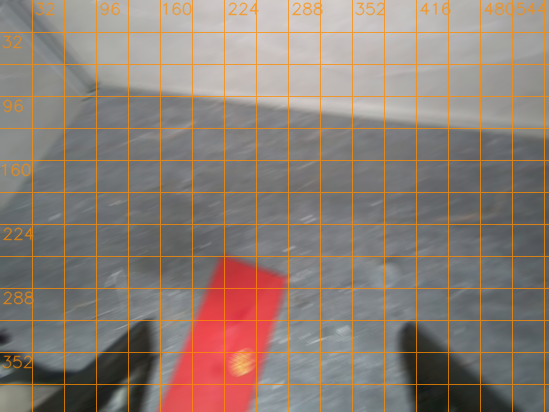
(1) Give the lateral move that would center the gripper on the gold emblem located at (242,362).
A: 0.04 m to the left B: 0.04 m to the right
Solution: A: 0.04 m to the left
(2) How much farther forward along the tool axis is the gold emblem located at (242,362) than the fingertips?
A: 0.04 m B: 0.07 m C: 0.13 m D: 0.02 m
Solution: C: 0.13 m
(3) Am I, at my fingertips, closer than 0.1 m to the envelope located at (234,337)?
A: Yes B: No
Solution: B: No
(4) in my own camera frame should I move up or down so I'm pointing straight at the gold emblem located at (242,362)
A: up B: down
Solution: B: down
